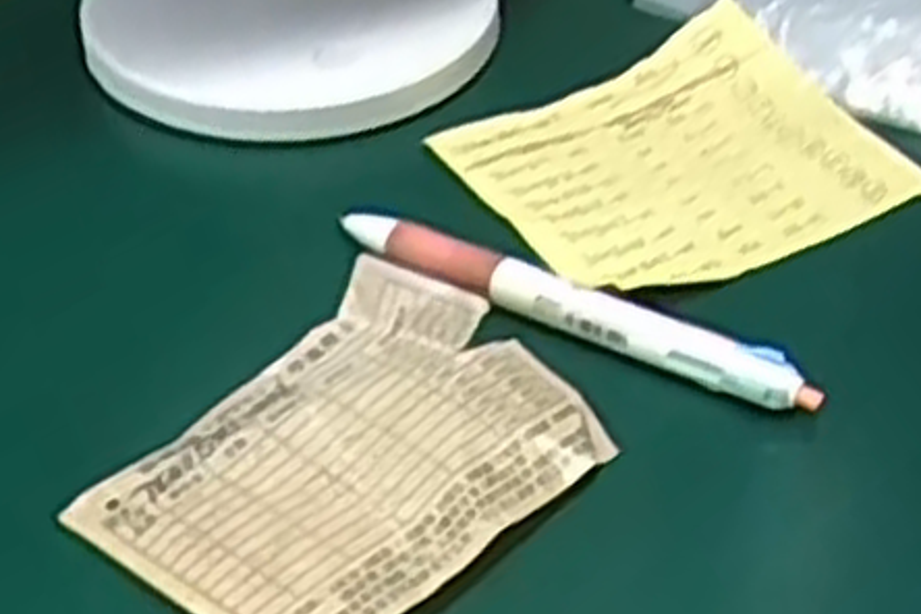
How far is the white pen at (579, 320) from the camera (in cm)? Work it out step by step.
Edge pixels: (341, 226), (823, 400)
Actual span across the line of sight ≈ 13.8 cm
Span in pixels = √((823 − 341)² + (400 − 226)²) = 512 px
Focal length ≈ 1530 px
Depth = focal length × actual span ÷ span in pixels = 1530 × 13.8 ÷ 512 = 41.2 cm
